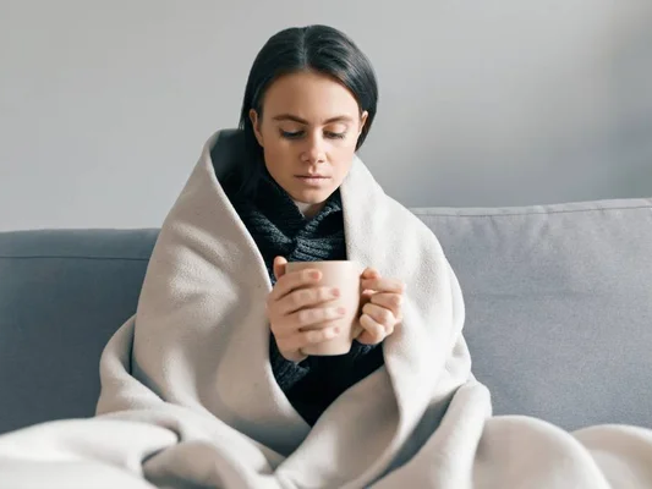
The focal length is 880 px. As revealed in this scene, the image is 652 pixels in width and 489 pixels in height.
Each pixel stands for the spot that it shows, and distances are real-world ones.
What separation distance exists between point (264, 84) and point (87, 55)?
731 millimetres

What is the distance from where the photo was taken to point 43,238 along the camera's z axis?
154 cm

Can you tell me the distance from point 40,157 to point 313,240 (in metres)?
0.81

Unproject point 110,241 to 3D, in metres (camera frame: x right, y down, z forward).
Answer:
(-0.37, -0.01, 1.52)

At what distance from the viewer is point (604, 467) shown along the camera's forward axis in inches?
37.7

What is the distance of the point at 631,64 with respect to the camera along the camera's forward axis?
1932 millimetres

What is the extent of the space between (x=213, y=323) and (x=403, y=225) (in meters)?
0.33

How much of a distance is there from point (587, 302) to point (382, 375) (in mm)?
465

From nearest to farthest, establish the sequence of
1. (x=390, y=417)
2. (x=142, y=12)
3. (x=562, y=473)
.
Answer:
(x=562, y=473) → (x=390, y=417) → (x=142, y=12)

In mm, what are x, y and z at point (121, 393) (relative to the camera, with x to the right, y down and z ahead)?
(-269, 195, 1155)

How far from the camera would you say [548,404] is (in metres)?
1.40

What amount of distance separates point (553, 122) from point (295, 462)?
3.70ft

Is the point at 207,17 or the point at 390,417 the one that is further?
the point at 207,17

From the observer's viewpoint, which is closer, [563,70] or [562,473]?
[562,473]

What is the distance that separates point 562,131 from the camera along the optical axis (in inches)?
75.7

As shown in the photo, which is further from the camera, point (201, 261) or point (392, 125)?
point (392, 125)

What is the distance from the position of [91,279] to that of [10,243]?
0.58 ft

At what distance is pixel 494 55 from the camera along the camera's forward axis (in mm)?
1897

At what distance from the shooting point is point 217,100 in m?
1.83

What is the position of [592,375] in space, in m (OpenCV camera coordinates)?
(0.43, 0.21, 1.42)

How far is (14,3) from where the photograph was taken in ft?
5.93

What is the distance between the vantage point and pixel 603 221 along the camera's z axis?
154cm

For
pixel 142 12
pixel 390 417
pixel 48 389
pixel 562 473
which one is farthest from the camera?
pixel 142 12
